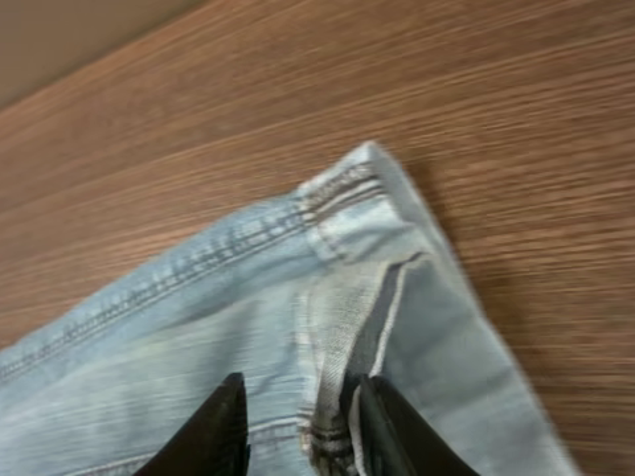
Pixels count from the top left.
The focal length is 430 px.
Q: How far off is the surface at (123, 118) from whoever took this picture?
a. 392 mm
b. 932 mm
c. 254 mm
d. 605 mm
A: c
Q: How far off is the surface at (348, 216) from whoever took this picture?
a. 272 mm
b. 157 mm
c. 816 mm
d. 471 mm
A: b
Q: How far off is the surface at (221, 124) from whoever took this picture?
a. 120 mm
b. 212 mm
c. 374 mm
d. 68 mm
A: b
